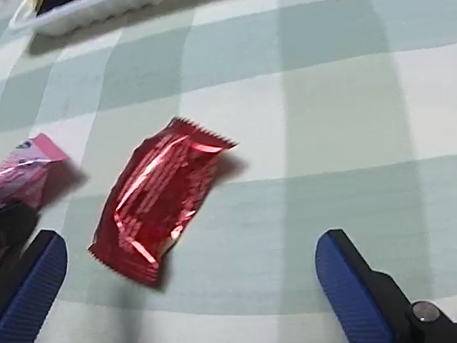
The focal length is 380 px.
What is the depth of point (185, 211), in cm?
14.6
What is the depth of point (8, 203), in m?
0.169
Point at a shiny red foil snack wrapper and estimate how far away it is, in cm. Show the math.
Position in the image: (167, 199)
Opposite edges: (115, 272), (197, 124)
Size in the image = √((197 - 115)² + (272 - 124)²) = 169 px
Physical size ≈ 6.6 cm
Depth = focal length · physical size / size in the image = 380 · 6.6 / 169 = 14.8 cm
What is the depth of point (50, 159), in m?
0.174
